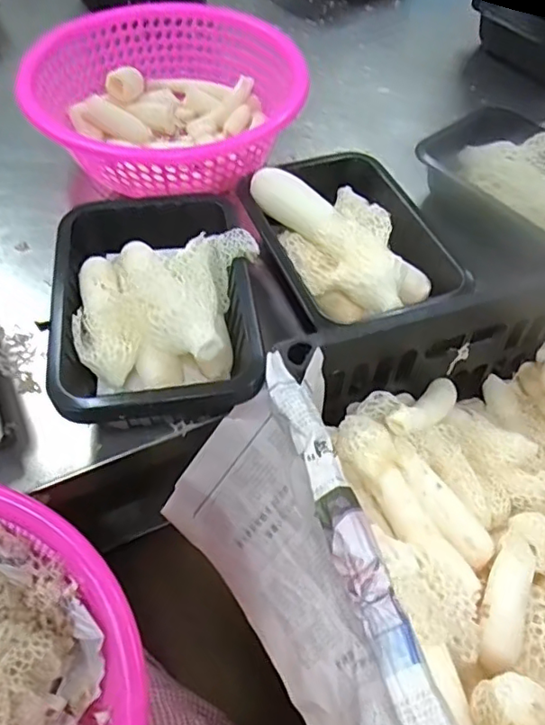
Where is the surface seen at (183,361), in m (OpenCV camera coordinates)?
(-0.072, -0.001, 0.467)

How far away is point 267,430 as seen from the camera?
1.459 feet

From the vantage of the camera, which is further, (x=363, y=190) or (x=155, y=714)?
(x=363, y=190)

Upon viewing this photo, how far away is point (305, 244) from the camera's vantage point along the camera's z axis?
52.8cm

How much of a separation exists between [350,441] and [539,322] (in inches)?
8.72

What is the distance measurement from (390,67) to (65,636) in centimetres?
77.0

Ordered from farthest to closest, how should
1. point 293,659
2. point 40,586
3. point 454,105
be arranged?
point 454,105 > point 293,659 > point 40,586

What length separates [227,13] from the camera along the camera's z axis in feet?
2.135

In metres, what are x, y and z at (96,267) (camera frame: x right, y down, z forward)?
(-0.146, -0.079, 0.477)

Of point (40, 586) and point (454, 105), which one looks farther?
point (454, 105)

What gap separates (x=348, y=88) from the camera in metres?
0.749

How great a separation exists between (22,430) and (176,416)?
0.421ft

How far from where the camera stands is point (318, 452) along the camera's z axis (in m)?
0.381

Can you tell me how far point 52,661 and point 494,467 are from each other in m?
0.373

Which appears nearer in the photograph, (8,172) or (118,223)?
(118,223)

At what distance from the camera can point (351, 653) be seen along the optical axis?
1.332 feet

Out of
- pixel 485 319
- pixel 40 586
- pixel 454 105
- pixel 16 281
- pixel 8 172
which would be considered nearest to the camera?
pixel 40 586

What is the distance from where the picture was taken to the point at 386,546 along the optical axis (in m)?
0.406

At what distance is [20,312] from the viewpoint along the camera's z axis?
21.09 inches

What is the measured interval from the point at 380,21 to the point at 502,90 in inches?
8.54

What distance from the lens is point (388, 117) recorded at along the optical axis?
2.392ft

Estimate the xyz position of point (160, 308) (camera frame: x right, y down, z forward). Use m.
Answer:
(-0.082, -0.039, 0.420)

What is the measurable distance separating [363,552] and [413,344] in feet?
0.658
